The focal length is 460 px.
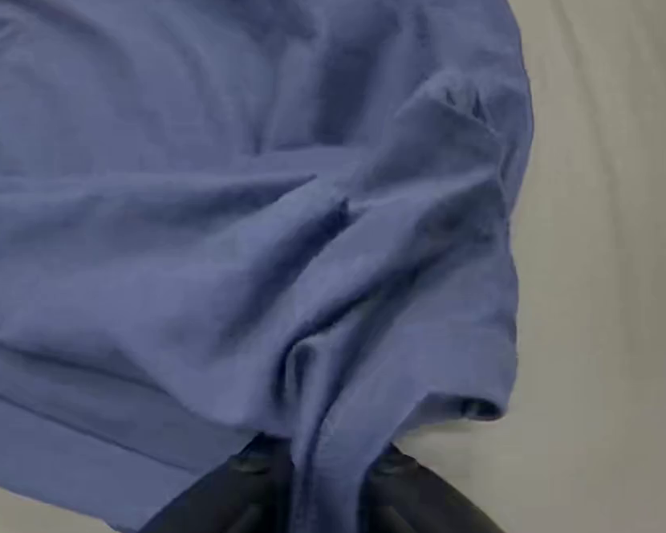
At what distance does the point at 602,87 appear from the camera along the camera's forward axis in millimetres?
214

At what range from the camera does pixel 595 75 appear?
0.711 ft

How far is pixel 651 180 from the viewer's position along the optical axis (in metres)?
0.198

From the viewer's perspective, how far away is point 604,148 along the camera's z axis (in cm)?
20.3

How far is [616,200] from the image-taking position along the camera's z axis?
196 mm

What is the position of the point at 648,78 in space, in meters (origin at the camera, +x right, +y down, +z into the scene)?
(0.190, -0.110, 0.216)

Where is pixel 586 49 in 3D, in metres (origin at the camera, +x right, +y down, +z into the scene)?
(0.150, -0.125, 0.222)

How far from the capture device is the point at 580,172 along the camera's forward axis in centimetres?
20.3

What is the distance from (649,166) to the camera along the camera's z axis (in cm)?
20.0

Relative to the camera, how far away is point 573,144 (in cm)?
20.6

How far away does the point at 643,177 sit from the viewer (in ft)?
0.650

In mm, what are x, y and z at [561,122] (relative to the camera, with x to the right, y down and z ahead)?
(118, -73, 210)
